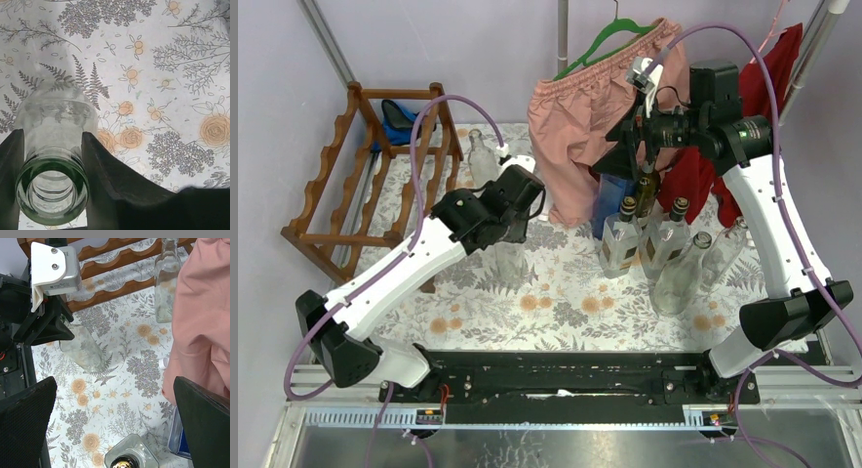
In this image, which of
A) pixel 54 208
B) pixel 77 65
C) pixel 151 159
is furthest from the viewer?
pixel 151 159

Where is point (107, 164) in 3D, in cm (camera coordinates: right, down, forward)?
(-0.3, 1.7, 9.9)

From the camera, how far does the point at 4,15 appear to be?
334mm

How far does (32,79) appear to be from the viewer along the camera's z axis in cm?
35.3

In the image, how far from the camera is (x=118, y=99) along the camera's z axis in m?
0.369

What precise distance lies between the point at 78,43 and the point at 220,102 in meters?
0.191

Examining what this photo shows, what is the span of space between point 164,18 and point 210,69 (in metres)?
0.084

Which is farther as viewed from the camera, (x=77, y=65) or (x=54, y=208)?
(x=77, y=65)

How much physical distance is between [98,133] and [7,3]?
20.3cm

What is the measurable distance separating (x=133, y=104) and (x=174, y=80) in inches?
2.27

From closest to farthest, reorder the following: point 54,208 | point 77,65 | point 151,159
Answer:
point 54,208
point 77,65
point 151,159

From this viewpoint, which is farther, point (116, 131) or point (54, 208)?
point (116, 131)

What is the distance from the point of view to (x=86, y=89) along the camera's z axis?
36.2cm

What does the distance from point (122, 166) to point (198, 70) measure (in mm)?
299

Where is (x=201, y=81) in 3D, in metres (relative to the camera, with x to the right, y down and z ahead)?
(0.104, -0.042, 0.375)

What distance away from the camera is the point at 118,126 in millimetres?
375

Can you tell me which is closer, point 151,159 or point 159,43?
point 159,43

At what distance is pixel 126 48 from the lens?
0.358 metres

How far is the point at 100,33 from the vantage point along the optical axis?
13.81 inches

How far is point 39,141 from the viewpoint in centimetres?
13.8

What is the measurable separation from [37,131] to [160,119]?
0.820 ft

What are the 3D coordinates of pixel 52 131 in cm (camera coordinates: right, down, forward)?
(-3.3, 0.9, 14.9)

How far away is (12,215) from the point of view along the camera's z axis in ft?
0.333
